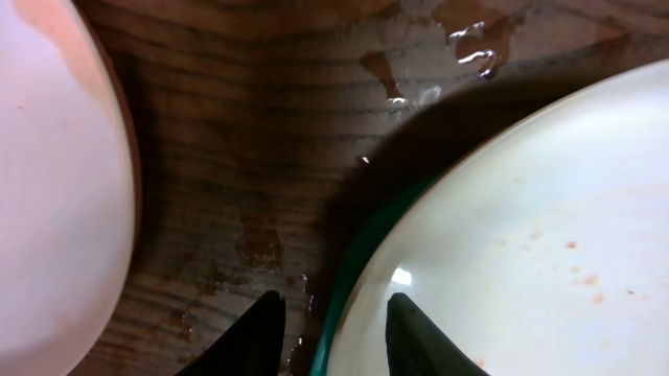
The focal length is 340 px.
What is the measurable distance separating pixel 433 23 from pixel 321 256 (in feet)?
0.29

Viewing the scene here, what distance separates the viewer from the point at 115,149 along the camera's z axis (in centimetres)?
11.1

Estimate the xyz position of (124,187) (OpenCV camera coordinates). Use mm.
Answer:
(-72, -1, 114)

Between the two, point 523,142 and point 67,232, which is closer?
point 523,142

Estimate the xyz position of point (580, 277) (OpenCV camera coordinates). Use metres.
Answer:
(0.080, 0.029, 0.110)

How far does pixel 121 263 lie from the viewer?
0.12 metres

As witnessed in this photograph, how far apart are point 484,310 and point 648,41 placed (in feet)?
0.34

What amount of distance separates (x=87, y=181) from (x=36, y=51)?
42 millimetres

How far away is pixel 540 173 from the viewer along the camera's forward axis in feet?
0.33

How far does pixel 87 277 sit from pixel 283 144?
0.09 m

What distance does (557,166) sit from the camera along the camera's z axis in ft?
0.33

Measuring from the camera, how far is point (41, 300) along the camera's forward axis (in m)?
0.12

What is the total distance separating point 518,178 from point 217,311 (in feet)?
0.38

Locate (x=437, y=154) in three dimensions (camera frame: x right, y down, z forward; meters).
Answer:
(0.035, -0.012, 0.118)

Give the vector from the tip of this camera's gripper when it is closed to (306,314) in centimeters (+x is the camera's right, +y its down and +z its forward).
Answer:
(-1.0, 1.5, 3.6)

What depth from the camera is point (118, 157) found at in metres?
0.11

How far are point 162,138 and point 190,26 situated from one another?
0.123ft

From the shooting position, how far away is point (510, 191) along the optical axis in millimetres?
102

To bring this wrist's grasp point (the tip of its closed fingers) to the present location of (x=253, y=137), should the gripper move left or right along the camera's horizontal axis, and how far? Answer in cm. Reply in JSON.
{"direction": "left", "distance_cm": 2.7}

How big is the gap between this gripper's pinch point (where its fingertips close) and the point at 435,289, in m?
0.04

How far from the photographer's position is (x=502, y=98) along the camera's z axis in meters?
0.11

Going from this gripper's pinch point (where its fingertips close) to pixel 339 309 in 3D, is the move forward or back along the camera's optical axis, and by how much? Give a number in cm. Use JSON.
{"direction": "forward", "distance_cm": 3.1}

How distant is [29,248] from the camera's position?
120 millimetres
